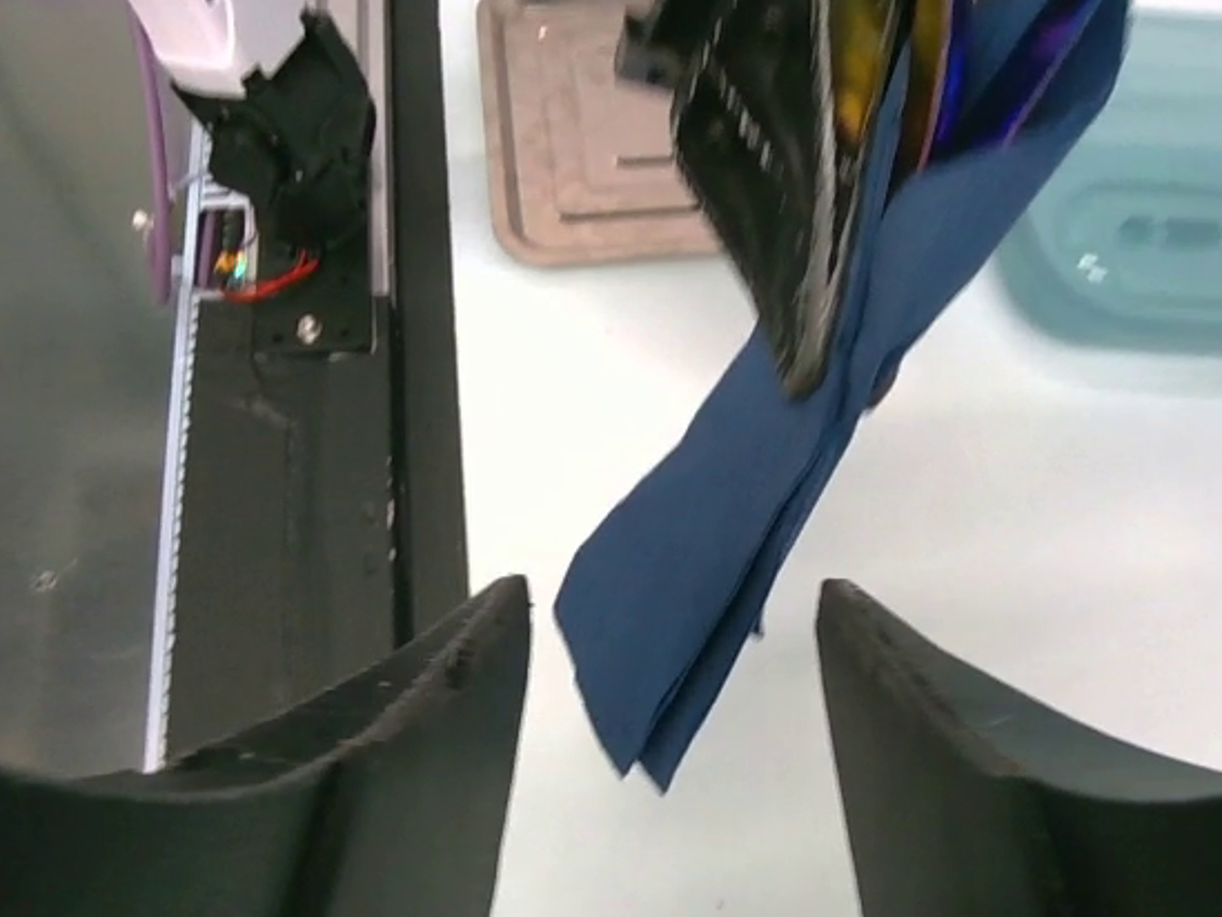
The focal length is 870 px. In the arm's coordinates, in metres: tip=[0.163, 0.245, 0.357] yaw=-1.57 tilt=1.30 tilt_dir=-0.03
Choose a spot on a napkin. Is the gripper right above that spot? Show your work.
Napkin: pixel (662, 595)
Spot straight below the gripper: (651, 664)
Gap right in the picture ~ 0.003 m
Gap up in the picture ~ 0.017 m
Picture right, in the arm's axes = (cos(yaw), sin(yaw)) = (cos(-1.57), sin(-1.57)) = (0.001, -1.000)
Picture up, in the arm's axes = (-sin(yaw), cos(yaw)) = (1.000, 0.001)
Move = gap right * picture right + gap up * picture up = 0.003 * (0.001, -1.000) + 0.017 * (1.000, 0.001) = (0.017, -0.003) m
New position = tip + move = (0.163, 0.245) + (0.017, -0.003) = (0.180, 0.242) m
Length of the move = sqrt(0.017**2 + (-0.003)**2) = 0.017 m
Lined up (within 0.02 m)? 0.017 < 0.02, so yes
